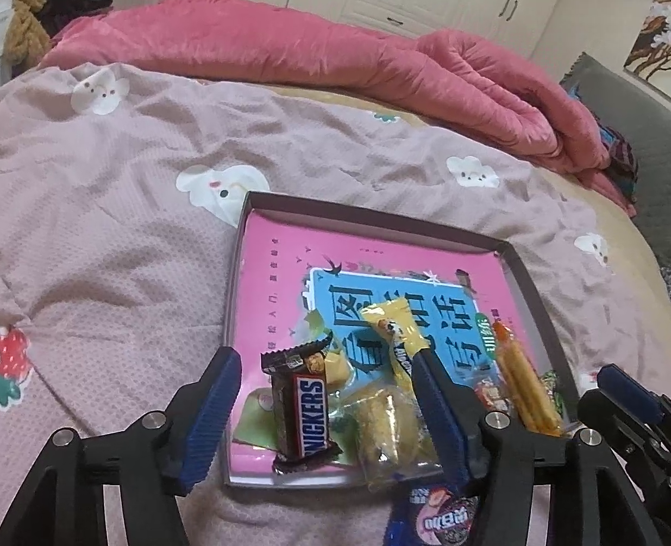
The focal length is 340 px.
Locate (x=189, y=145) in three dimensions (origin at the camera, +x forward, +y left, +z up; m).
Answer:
(0.320, 0.158, 0.137)

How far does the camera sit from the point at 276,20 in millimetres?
600

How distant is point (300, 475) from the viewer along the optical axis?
16.8 cm

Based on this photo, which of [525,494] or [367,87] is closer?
[525,494]

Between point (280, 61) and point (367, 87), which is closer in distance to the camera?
point (280, 61)

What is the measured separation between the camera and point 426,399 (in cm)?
9.8

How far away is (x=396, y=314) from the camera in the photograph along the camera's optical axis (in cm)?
24.2

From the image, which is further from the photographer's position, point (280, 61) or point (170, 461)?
point (280, 61)

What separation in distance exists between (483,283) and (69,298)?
383mm

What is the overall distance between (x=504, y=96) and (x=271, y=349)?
94.2 centimetres

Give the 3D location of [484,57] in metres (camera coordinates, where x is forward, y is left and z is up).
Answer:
(0.779, -0.449, 0.640)

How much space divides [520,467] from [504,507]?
1.2 centimetres

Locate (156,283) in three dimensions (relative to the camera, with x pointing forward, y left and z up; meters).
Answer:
(0.218, 0.129, -0.008)

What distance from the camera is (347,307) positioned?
0.267m

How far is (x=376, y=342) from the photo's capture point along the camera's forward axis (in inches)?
9.95

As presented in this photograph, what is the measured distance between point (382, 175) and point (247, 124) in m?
0.174

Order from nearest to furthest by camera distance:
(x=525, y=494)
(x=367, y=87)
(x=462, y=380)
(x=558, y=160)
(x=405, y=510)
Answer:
(x=525, y=494) < (x=405, y=510) < (x=462, y=380) < (x=367, y=87) < (x=558, y=160)

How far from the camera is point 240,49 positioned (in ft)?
1.611

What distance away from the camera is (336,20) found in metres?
1.956

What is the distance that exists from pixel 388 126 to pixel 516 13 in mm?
2656

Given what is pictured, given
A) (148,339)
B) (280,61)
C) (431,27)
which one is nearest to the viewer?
(148,339)

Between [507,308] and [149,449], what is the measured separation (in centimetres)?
34.8

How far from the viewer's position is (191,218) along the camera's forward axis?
0.817 ft
